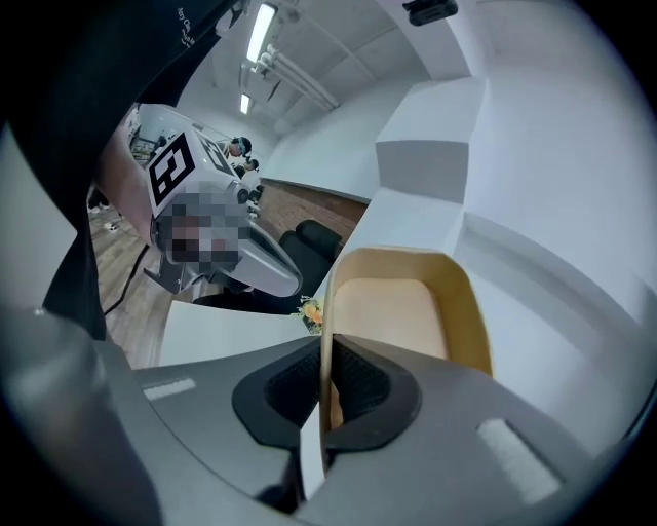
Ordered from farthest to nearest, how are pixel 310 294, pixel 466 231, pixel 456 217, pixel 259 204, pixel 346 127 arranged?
pixel 259 204, pixel 346 127, pixel 310 294, pixel 466 231, pixel 456 217

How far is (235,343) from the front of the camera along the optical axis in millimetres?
368

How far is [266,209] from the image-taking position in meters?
2.849

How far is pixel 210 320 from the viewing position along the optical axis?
378mm

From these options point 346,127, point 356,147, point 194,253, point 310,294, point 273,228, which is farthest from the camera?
point 273,228

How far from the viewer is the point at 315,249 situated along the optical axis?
0.983 meters

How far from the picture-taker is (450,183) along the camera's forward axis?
1.317 ft

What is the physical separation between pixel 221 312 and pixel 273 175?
121.04 inches

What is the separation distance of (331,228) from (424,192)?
76.4cm

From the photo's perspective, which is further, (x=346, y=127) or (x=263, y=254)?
(x=346, y=127)

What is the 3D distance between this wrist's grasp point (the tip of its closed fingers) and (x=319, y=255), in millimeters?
854

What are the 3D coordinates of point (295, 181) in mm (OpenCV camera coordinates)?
(-407, -920, 1716)

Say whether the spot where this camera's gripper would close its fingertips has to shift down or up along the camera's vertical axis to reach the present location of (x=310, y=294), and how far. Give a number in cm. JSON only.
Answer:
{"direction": "down", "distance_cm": 15.6}

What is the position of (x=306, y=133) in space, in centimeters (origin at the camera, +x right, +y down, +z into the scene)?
(-38.5, -211.0, 218.0)

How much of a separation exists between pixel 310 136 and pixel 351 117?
939 mm

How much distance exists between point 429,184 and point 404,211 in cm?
13.5

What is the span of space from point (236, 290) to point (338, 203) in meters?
1.166

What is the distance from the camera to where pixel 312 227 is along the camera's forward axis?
1.013 m

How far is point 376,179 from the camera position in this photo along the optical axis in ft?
2.572

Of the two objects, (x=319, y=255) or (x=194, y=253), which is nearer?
(x=194, y=253)

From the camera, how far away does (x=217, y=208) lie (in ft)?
0.365

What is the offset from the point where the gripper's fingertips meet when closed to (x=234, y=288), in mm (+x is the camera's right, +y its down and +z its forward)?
(-90, -23, 38)

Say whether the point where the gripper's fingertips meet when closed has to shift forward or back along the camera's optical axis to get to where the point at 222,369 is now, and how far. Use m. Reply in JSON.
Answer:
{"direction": "back", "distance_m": 0.056}

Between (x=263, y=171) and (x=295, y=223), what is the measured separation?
145.70 inches

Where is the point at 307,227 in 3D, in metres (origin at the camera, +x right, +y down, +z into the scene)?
(-0.146, -0.207, 1.018)

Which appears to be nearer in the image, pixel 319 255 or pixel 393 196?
pixel 393 196

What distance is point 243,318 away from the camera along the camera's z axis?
458mm
